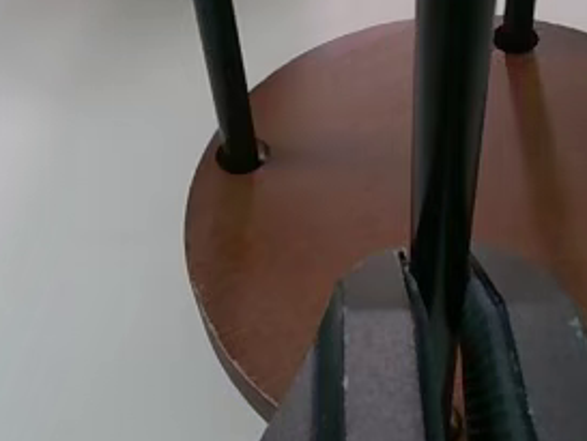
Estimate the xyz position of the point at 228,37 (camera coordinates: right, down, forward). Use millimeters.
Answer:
(-10, -29, 135)

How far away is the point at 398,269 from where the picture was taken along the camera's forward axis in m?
0.086

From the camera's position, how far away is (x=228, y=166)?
15.3 centimetres

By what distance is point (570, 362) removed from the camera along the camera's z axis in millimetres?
71

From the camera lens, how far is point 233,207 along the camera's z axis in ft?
0.490

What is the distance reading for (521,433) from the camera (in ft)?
0.217

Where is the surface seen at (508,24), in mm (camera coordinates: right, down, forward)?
(42, -38, 162)

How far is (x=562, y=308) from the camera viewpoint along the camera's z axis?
0.254 ft

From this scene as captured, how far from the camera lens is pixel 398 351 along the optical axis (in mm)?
72

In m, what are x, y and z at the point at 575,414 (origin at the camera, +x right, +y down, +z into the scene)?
(0.022, 0.015, 0.066)

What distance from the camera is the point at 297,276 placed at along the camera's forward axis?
0.139 metres

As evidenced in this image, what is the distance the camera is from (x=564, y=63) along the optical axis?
162 mm
